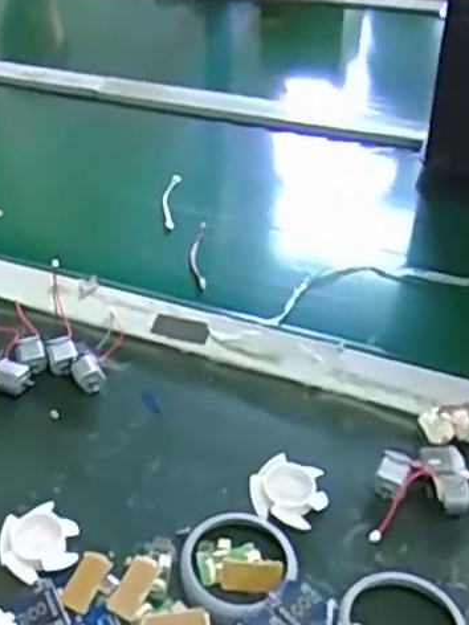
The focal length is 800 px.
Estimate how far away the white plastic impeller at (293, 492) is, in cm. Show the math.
Edges: (250, 475), (325, 508)
Actual size ≈ 4.5 cm
Size in the image = √((325 − 250)² + (508 − 475)²) = 82 px
Depth = focal length × actual size ÷ size in the image = 800 × 4.5 ÷ 82 = 43.9 cm
